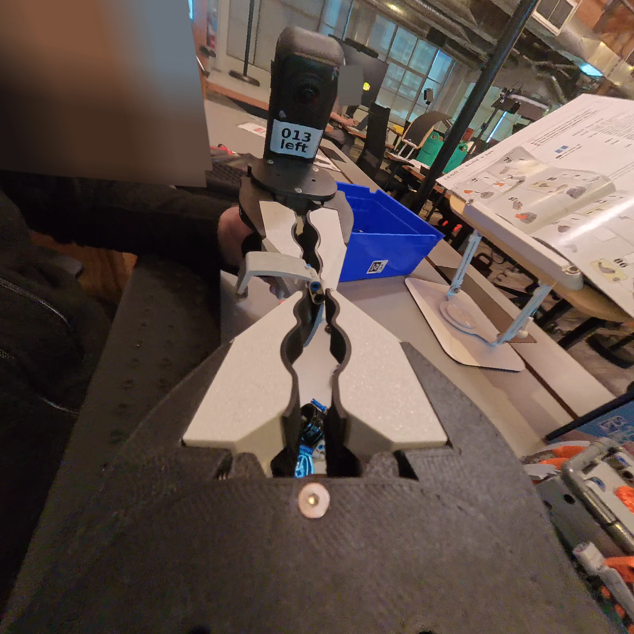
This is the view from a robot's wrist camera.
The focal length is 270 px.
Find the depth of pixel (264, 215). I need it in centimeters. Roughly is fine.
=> That's 19 cm.
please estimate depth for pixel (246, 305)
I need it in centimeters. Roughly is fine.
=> It's 36 cm away.
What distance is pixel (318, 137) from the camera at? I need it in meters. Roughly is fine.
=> Close to 0.22 m.
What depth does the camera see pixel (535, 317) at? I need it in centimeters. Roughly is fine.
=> It's roughly 222 cm from the lens.
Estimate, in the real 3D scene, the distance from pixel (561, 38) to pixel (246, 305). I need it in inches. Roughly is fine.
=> They're about 257 in apart.
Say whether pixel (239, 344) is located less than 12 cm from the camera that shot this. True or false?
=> True.
